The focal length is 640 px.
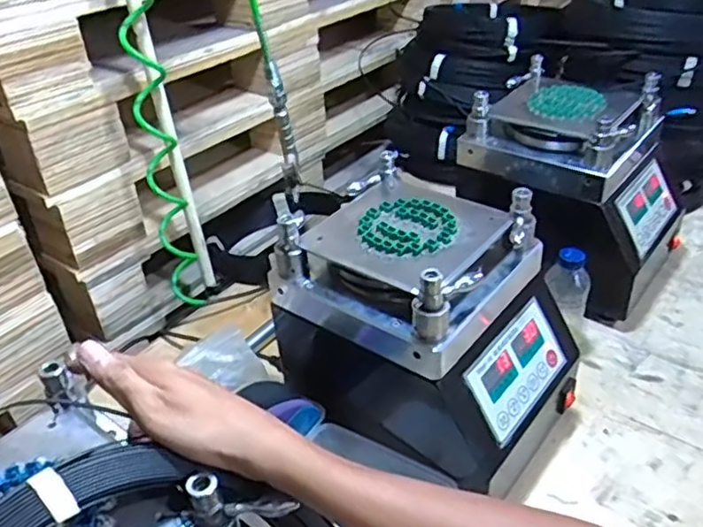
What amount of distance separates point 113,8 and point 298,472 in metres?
0.738

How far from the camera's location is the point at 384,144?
1.492 metres

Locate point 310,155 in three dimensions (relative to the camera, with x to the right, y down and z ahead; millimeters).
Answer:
(-82, -216, 1277)

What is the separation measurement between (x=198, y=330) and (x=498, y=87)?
2.189 ft

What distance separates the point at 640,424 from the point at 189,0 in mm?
972

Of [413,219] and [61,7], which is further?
[61,7]

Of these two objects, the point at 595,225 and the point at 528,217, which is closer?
the point at 528,217

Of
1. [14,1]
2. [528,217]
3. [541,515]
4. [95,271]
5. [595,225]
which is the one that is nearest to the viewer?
[541,515]

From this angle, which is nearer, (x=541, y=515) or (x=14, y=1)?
(x=541, y=515)

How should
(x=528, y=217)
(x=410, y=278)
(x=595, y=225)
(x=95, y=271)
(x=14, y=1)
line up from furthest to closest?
1. (x=95, y=271)
2. (x=595, y=225)
3. (x=14, y=1)
4. (x=528, y=217)
5. (x=410, y=278)

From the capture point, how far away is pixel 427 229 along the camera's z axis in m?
0.672

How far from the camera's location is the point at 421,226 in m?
0.676

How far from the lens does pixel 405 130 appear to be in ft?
4.272

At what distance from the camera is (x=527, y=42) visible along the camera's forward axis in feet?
3.723

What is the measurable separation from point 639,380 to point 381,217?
0.435 metres

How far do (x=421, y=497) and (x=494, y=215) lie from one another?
0.379 m

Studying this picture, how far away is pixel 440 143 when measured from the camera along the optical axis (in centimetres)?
123.9

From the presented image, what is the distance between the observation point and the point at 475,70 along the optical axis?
118.9cm

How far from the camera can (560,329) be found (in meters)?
0.731

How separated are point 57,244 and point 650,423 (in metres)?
0.849

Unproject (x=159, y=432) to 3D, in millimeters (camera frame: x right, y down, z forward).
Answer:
(-120, 106, 401)

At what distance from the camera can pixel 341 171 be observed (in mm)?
1519

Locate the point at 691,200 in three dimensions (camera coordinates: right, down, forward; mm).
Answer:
(633, -118, 1190)
